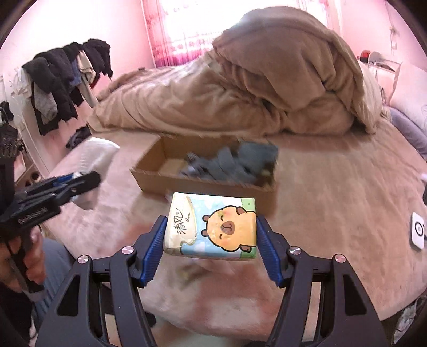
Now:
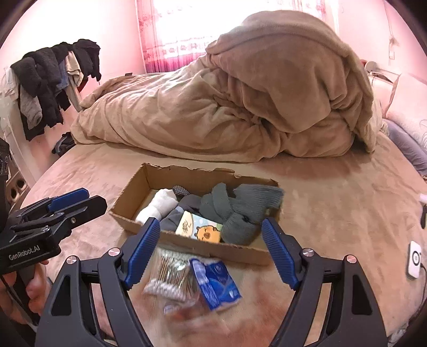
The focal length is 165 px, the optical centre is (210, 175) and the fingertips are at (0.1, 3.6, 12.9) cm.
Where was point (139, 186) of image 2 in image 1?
[157, 154]
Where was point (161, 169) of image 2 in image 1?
[176, 140]
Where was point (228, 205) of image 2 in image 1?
[231, 161]
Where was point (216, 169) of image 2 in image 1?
[222, 136]
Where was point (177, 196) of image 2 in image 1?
[189, 161]
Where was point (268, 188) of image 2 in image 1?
[265, 146]
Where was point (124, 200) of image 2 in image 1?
[144, 164]
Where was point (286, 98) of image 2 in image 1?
[280, 79]
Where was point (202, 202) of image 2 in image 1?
[210, 163]
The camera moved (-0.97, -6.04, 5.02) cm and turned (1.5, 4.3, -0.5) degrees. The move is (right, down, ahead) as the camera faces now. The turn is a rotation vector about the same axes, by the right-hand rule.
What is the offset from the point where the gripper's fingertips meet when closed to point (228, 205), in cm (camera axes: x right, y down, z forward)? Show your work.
In image 1: (231, 161)
Lens distortion: small
Corrected for the turn = (231, 161) rotated by (-1.5, -4.3, 0.5) degrees = (219, 166)
Shift in y = 166 - 205 = -39 px
Pixels from centre = 166 - 175 = -9 px
Depth = (focal length * move down - pixels from centre * move ahead) / shift = (165 * (-6.04) - (-9) * 5.02) / (-39) = (-996.6 - (-45.18)) / (-39) = -951.42 / (-39) = 24.4 cm
Right of the camera = (x - centre x) * depth / focal length = (228 - 210) * 24.4 / 165 = 2.7 cm
Down from the camera = (y - centre y) * depth / focal length = (205 - 175) * 24.4 / 165 = 4.4 cm
Offset = (right, down, depth) - fingertips = (2.7, 4.4, 24.4) - (0.1, 3.6, 12.9) = (2.6, 0.8, 11.5) cm
Would the fingertips close on that exact spot? no
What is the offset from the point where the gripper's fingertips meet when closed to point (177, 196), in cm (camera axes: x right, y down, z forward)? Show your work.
In image 1: (189, 161)
Lens distortion: small
Corrected for the turn = (189, 161) rotated by (-1.5, -4.3, 0.5) degrees = (176, 165)
Shift in y = 165 - 196 = -31 px
Pixels from centre = 165 - 175 = -10 px
Depth = (focal length * move down - pixels from centre * move ahead) / shift = (165 * (-6.04) - (-10) * 5.02) / (-31) = (-996.6 - (-50.2)) / (-31) = -946.4 / (-31) = 30.5 cm
Right of the camera ~ -6.3 cm
Down from the camera ~ 4.0 cm
Offset = (right, down, depth) - fingertips = (-6.3, 4.0, 30.5) - (0.1, 3.6, 12.9) = (-6.4, 0.4, 17.6) cm
Would the fingertips close on that exact spot? no
